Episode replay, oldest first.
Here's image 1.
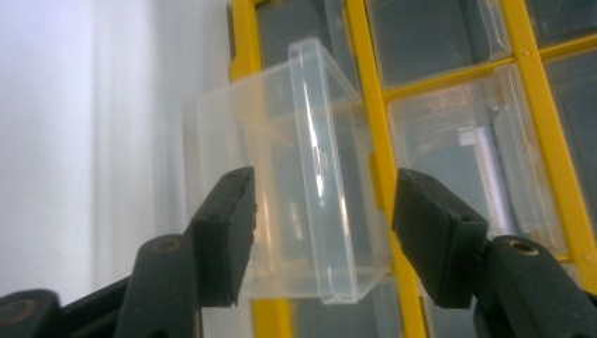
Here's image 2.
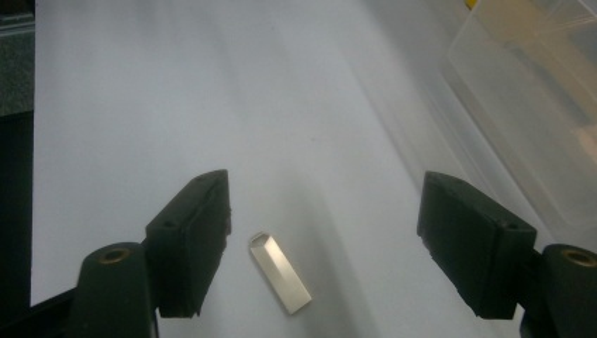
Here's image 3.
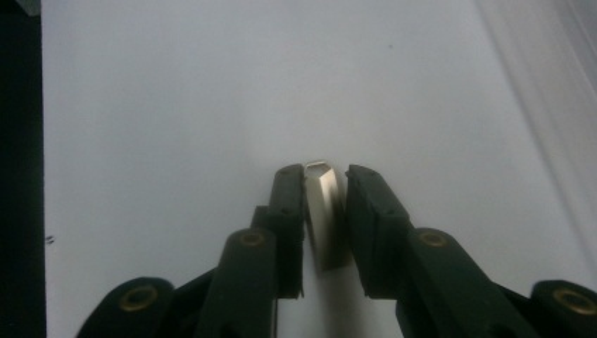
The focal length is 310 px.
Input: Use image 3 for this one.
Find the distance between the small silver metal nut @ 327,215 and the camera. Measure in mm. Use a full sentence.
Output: From the lens, the small silver metal nut @ 327,215 is about 93 mm away.
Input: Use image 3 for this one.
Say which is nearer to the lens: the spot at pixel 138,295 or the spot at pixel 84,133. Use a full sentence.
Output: Weighing the spot at pixel 138,295 against the spot at pixel 84,133 for camera distance, the nearer is the spot at pixel 138,295.
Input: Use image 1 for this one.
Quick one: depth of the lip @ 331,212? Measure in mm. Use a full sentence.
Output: Seen from the camera, the lip @ 331,212 lies at a depth of 125 mm.
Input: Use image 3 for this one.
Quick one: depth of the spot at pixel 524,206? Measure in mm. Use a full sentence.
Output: Measured from the camera, the spot at pixel 524,206 is 116 mm away.
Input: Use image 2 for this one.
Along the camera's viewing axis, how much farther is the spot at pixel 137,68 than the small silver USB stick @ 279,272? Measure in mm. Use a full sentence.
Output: Relative to the small silver USB stick @ 279,272, the spot at pixel 137,68 is further back by 45 mm.
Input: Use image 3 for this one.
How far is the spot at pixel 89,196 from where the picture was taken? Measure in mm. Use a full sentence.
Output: From where the picture was taken, the spot at pixel 89,196 is about 114 mm away.
